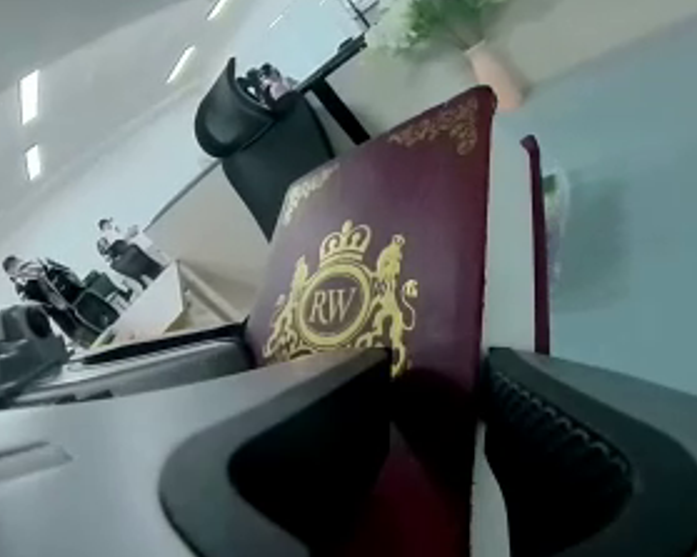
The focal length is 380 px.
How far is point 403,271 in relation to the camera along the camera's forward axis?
0.122 m

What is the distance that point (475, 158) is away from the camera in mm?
110

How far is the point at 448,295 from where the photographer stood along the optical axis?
0.109 m

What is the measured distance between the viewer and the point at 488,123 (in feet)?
0.356

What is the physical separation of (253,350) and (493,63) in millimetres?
572

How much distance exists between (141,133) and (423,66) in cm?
656.3

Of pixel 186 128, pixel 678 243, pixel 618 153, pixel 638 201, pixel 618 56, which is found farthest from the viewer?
pixel 186 128

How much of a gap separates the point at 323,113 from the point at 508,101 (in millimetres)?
449

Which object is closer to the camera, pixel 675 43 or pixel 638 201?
pixel 638 201

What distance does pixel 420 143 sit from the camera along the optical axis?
12.5 cm

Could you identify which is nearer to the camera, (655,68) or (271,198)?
(655,68)

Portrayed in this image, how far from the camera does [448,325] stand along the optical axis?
0.355 feet

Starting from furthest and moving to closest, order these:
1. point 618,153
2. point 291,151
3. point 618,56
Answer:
1. point 291,151
2. point 618,56
3. point 618,153

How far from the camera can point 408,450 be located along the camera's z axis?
0.116 metres

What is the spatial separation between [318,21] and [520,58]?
522.6cm

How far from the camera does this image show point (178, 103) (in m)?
5.952

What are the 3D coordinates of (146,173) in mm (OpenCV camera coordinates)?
(-3343, -1511, 5878)

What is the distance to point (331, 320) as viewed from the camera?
0.145m

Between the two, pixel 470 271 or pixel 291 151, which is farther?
pixel 291 151

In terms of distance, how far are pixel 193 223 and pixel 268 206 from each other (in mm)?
799

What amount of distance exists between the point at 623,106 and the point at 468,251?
1.363 feet

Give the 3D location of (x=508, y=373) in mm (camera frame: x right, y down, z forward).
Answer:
(37, 25, 89)

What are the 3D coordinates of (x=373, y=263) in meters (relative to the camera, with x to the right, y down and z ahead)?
(0.008, -0.005, 0.131)
